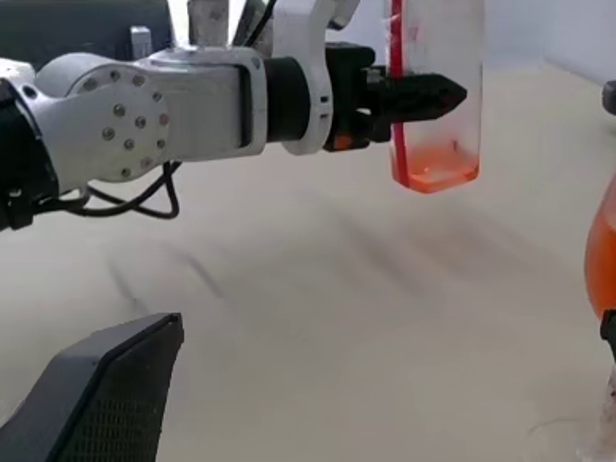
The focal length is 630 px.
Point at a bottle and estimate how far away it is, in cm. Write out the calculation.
Pixel: (435, 59)
Opposite edges: (389, 61), (481, 61)
Apparent span = 481 − 389 = 92 px
Actual span ≈ 5.6 cm
Distance = focal length × actual span ÷ apparent span = 630 × 5.6 ÷ 92 = 38.3 cm
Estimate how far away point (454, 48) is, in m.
0.366
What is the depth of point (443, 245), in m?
0.449
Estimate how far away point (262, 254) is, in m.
0.431
